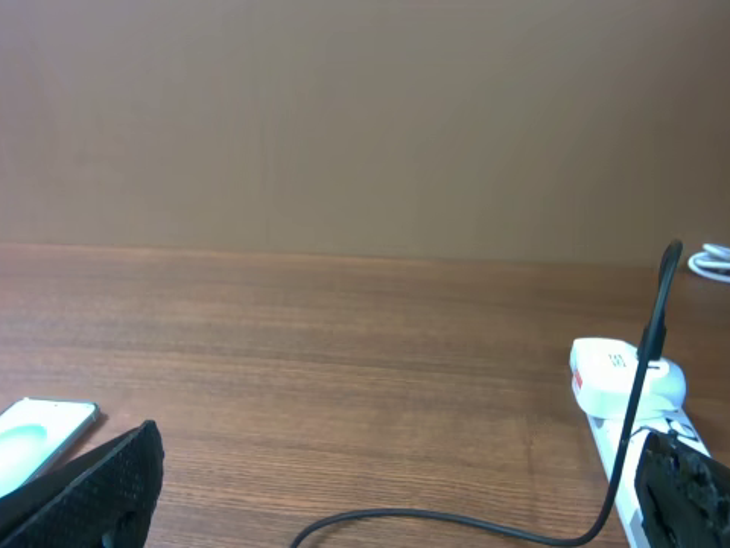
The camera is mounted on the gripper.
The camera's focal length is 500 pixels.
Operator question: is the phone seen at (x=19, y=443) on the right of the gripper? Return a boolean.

false

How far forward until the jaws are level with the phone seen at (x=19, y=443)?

That'd be 0.181 m.

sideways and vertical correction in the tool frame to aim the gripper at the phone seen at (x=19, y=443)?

Shift 0.261 m to the left and 0.173 m down.

